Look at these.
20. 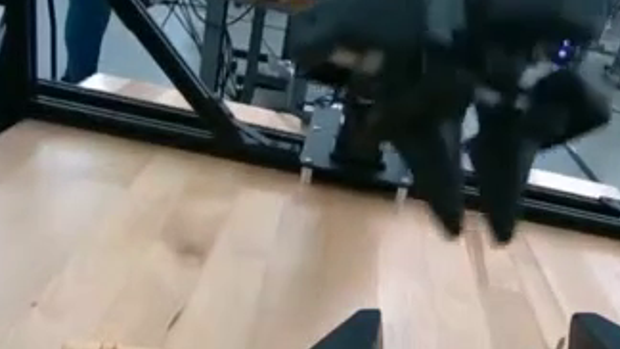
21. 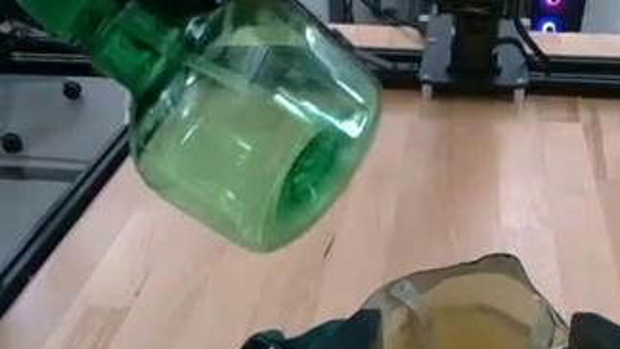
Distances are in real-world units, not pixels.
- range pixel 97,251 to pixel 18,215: 62.2 inches
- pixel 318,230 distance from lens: 21.2 inches
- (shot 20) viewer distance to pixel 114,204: 22.5 inches
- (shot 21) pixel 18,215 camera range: 78.0 inches
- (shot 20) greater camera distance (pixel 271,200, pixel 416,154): Pixel 271,200
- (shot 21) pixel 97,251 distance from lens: 21.5 inches
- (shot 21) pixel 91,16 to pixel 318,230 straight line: 13.5 inches
